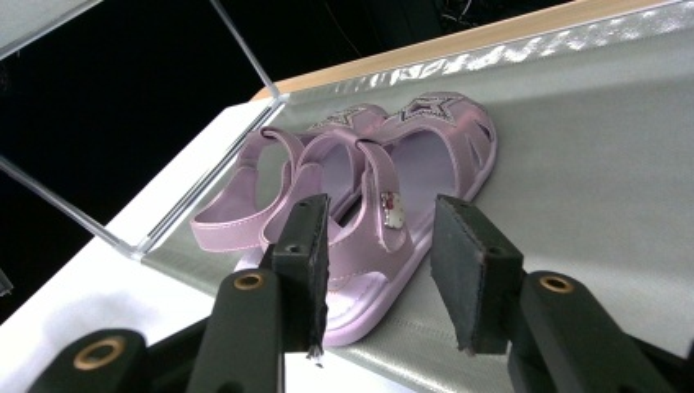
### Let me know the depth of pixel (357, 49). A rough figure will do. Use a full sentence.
Relative to the camera, pixel (357, 49) sits at a depth of 58 inches.

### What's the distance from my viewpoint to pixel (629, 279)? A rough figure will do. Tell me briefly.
Pixel (629, 279) has a depth from the camera of 5 inches.

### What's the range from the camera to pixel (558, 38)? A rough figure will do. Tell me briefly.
The distance from the camera to pixel (558, 38) is 10 inches.

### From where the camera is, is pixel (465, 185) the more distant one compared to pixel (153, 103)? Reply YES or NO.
NO

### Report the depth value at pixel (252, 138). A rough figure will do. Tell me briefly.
The picture puts pixel (252, 138) at a depth of 8 inches.

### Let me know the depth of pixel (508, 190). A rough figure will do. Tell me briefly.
The depth of pixel (508, 190) is 7 inches.

